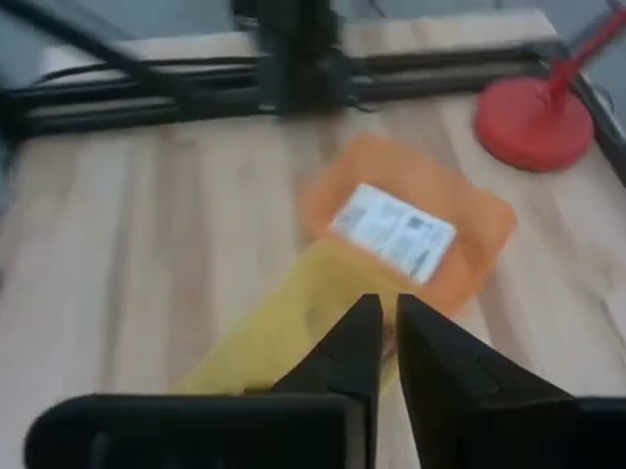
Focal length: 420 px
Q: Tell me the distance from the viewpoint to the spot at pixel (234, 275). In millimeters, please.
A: 441 millimeters
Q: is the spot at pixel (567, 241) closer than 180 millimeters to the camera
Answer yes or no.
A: no
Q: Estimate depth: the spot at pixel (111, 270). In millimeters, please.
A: 451 millimeters
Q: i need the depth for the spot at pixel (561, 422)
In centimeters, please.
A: 4 centimeters
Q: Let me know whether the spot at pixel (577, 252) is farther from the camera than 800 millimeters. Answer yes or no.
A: no
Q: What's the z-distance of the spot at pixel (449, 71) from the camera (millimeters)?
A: 574 millimeters
